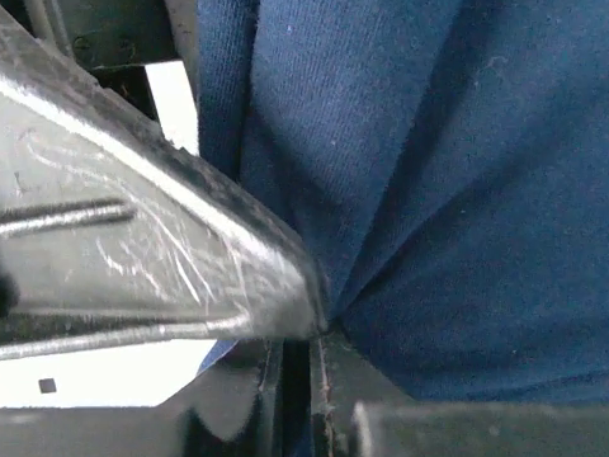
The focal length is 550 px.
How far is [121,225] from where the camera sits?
0.091m

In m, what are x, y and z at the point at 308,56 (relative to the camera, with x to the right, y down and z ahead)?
(0.001, -0.037, 0.119)

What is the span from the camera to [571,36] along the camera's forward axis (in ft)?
0.397

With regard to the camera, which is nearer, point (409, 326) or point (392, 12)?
point (392, 12)

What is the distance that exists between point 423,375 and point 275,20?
0.328 ft

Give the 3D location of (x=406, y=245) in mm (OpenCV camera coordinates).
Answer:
(27, 4, 143)

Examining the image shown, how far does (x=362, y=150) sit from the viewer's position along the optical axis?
12.6cm

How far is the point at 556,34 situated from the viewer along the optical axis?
0.121m

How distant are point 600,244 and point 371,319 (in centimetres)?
6.2

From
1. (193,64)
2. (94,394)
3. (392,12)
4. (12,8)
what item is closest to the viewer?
(392,12)

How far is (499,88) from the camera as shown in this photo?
12.8 centimetres

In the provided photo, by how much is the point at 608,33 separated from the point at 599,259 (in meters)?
0.056

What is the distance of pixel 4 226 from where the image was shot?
0.318 feet

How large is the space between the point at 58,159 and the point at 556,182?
0.113 meters

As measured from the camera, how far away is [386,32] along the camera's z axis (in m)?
0.116

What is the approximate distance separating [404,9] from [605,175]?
0.217 feet

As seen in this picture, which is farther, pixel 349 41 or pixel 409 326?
pixel 409 326

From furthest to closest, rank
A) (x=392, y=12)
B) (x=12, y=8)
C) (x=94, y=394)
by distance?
(x=94, y=394)
(x=12, y=8)
(x=392, y=12)

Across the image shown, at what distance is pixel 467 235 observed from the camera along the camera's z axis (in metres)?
0.143

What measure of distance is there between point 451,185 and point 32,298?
0.098 metres

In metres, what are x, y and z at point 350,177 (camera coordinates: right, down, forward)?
(0.011, -0.012, 0.129)

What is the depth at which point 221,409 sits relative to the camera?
76 millimetres

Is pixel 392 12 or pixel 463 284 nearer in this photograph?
pixel 392 12
